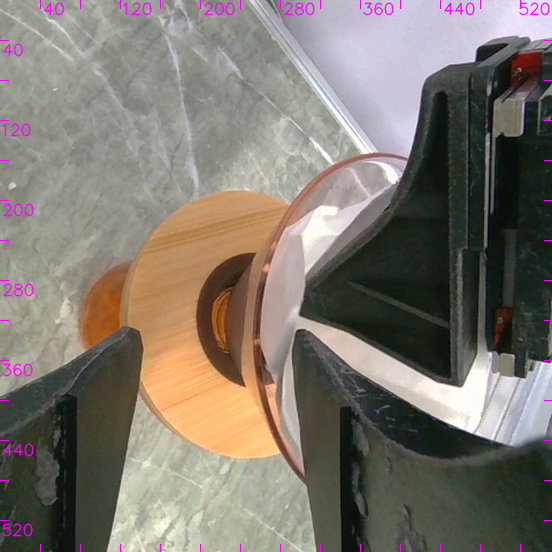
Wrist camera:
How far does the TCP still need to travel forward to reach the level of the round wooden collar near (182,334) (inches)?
1.2

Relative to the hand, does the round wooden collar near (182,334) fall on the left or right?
left

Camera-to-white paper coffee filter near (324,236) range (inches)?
5.6

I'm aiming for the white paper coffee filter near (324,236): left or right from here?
right

